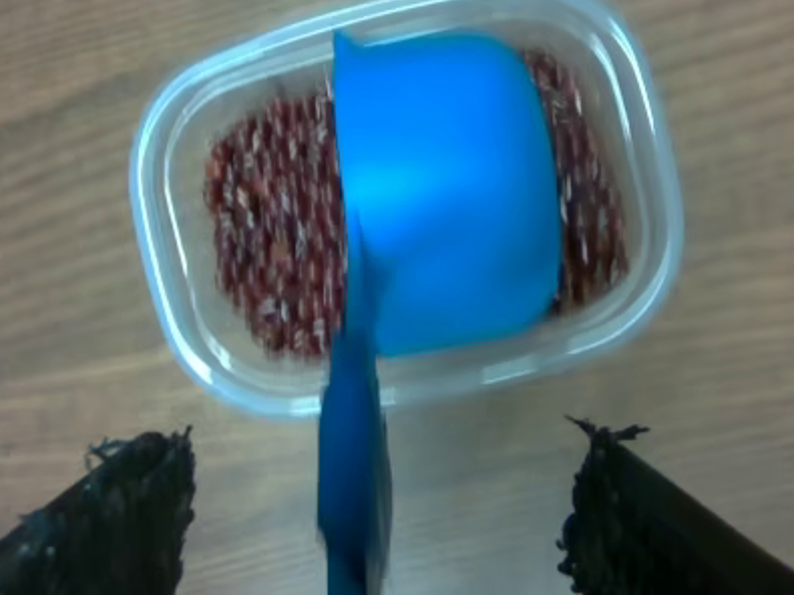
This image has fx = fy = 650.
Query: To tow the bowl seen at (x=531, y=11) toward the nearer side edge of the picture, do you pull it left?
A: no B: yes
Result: A
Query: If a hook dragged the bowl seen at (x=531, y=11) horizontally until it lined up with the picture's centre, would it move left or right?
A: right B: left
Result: B
